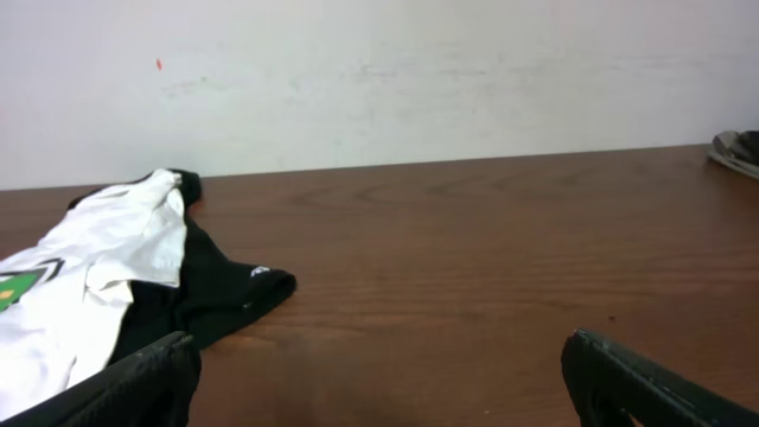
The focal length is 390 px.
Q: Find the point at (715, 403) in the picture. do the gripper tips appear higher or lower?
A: higher
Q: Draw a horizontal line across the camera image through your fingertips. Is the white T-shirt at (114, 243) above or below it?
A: above
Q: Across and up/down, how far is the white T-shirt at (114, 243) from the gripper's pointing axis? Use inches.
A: left: 10.4 in; down: 4.7 in
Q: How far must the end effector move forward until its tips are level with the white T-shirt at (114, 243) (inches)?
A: 9.9 in
